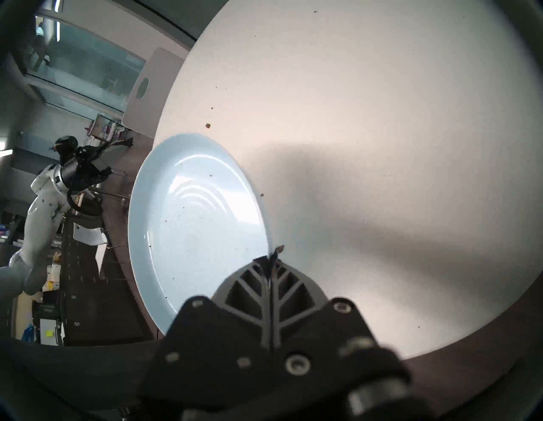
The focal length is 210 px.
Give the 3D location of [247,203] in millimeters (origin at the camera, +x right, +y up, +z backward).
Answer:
(-15, 2, -144)

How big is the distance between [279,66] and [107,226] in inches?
192.90

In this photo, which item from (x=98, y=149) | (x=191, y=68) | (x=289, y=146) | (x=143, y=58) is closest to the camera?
(x=289, y=146)

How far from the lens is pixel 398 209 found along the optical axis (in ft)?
0.518

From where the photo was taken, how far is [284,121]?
261 millimetres

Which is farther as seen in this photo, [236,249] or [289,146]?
[289,146]

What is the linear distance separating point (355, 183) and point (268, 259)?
0.379 feet

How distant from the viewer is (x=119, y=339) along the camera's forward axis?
159.8cm

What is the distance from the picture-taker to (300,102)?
25.2 centimetres

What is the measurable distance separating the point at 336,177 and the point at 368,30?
18.8 centimetres

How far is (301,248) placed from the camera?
20.7 cm

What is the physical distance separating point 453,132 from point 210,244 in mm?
215

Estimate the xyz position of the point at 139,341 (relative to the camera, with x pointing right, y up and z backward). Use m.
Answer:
(-1.226, -1.282, -1.697)

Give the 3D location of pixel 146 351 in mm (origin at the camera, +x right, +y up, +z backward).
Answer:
(-223, -266, -325)

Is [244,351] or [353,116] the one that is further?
[353,116]

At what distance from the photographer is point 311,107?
0.779ft

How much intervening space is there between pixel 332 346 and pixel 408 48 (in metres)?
0.264

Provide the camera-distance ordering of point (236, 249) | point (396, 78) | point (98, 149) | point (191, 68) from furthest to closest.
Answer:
point (191, 68)
point (98, 149)
point (396, 78)
point (236, 249)

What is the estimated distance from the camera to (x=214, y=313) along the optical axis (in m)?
0.070

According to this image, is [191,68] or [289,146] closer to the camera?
[289,146]

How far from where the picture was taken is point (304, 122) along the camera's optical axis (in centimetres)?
24.0

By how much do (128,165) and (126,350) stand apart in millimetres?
4363

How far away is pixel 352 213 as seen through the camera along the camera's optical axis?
0.181 metres
